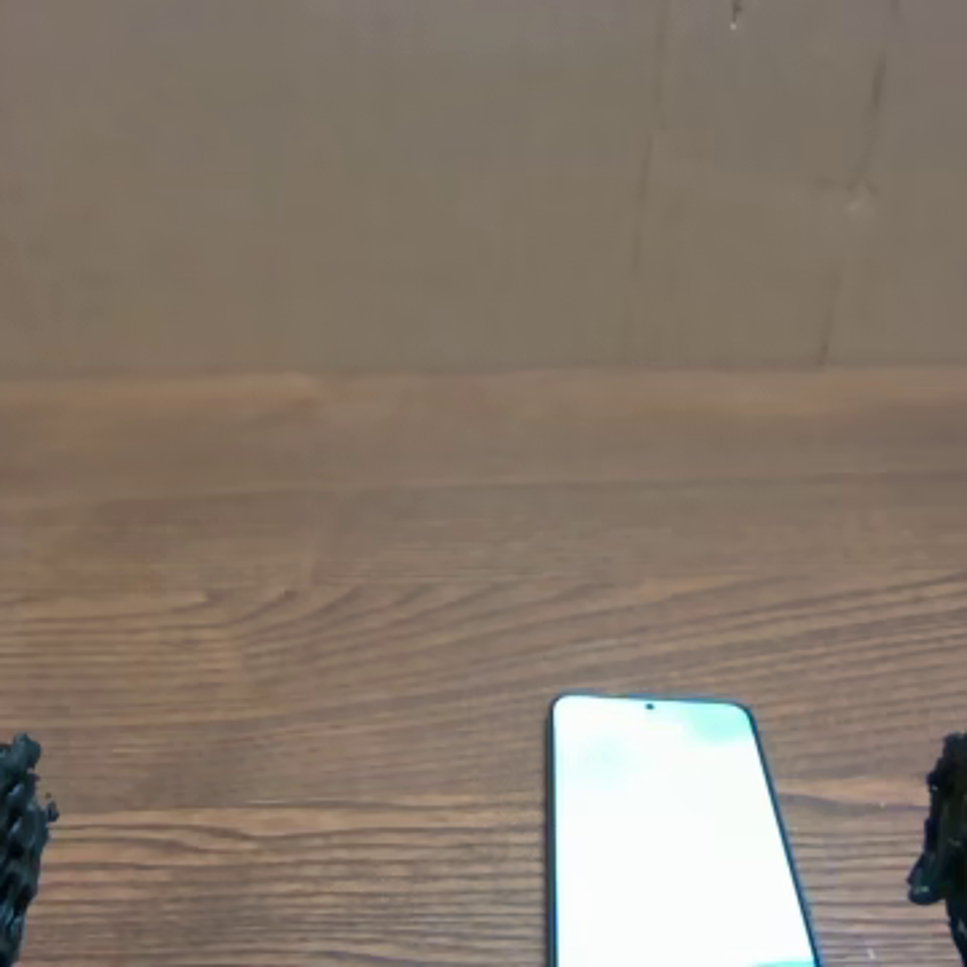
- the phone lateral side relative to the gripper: Right.
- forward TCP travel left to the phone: 11.2 cm.
